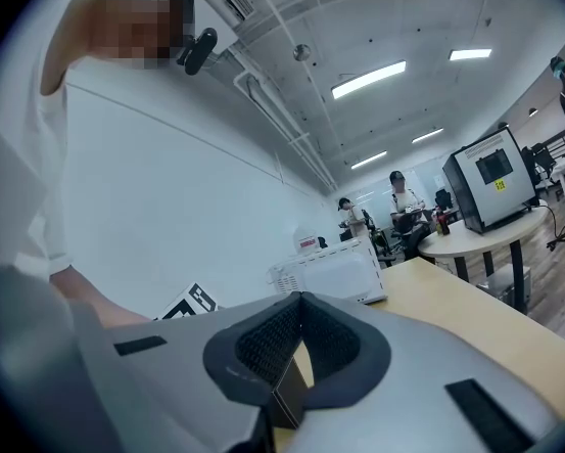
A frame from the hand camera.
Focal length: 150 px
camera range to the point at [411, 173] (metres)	4.27
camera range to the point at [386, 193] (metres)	4.60
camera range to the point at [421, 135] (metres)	3.58
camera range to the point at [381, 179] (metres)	4.67
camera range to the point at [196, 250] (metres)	0.89
